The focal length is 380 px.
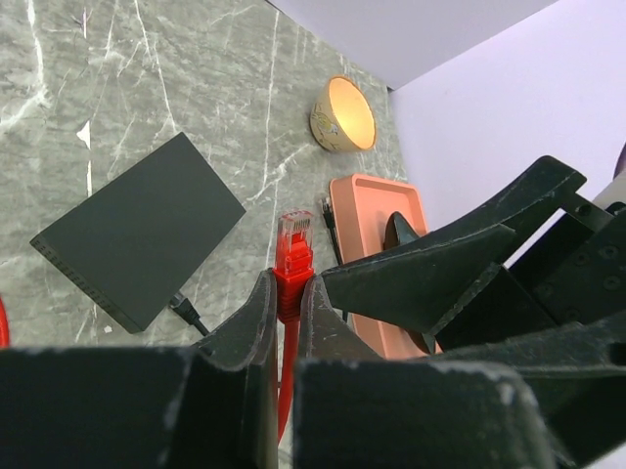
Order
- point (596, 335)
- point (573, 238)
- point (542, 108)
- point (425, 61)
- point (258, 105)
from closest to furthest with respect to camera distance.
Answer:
1. point (596, 335)
2. point (573, 238)
3. point (258, 105)
4. point (542, 108)
5. point (425, 61)

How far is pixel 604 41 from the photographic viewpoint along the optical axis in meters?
0.615

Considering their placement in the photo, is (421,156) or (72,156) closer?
(72,156)

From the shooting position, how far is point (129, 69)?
36.4 cm

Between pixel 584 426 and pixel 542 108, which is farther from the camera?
pixel 542 108

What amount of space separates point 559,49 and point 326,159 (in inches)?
18.24

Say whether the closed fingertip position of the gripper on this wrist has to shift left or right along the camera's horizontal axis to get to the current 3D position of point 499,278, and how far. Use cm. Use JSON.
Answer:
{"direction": "right", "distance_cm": 9.2}

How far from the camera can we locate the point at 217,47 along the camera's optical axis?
46.2 centimetres

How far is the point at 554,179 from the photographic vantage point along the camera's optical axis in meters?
0.162

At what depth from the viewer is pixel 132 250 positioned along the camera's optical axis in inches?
11.68

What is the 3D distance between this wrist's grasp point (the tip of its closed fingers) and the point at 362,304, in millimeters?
35

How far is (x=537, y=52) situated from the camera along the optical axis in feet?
2.215

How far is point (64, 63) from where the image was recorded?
318 millimetres

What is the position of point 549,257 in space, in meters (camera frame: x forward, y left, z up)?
(0.169, -0.106, -0.009)

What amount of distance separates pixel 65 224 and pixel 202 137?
0.183m

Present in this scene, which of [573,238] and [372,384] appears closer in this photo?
[372,384]

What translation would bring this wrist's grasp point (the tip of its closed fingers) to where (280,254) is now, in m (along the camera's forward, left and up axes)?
(-0.014, 0.005, 0.012)

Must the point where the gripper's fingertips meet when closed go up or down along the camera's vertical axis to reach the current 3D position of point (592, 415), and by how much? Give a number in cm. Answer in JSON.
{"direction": "down", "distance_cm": 4.0}

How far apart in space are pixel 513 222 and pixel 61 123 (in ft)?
1.088

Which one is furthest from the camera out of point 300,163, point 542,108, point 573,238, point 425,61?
point 425,61

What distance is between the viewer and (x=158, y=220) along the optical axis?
1.050ft

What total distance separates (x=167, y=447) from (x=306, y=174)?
510 mm

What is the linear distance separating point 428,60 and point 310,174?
1.411ft

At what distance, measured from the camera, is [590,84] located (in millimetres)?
624

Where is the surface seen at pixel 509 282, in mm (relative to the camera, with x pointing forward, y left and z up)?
(172, -89, -21)

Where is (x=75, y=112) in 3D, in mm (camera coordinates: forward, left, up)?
(315, 196, 103)
